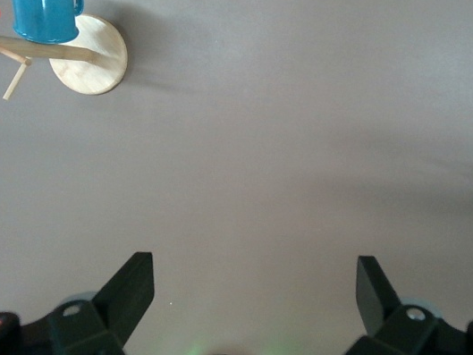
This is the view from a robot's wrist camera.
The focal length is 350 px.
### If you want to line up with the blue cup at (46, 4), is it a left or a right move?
left

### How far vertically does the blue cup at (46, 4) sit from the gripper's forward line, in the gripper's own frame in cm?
up: 21.1

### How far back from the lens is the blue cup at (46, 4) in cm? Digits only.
42.2

